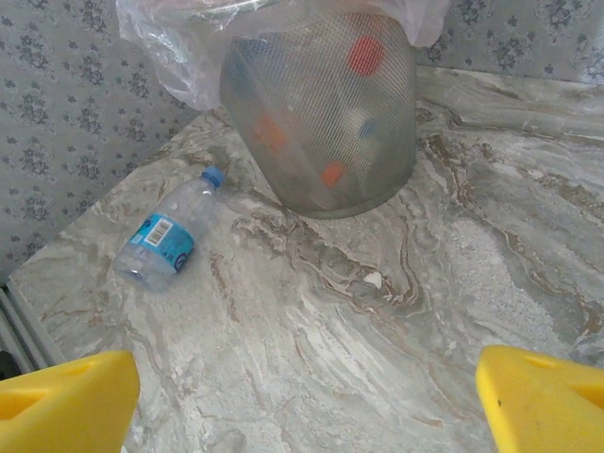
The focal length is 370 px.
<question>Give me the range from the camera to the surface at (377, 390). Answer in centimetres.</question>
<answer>Looks like 33.7 centimetres.</answer>
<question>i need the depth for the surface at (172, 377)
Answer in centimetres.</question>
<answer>40.3 centimetres or so.</answer>
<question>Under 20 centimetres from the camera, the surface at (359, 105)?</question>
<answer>no</answer>
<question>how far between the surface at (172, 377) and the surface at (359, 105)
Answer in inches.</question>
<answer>Somewhere around 13.7 inches.</answer>
